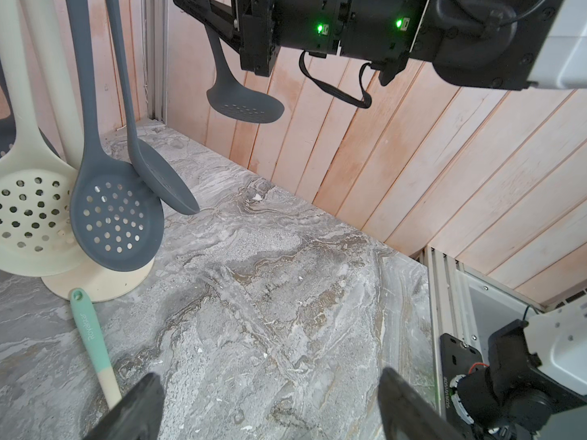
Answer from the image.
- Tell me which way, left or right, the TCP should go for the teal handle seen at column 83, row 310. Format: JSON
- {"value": "left"}
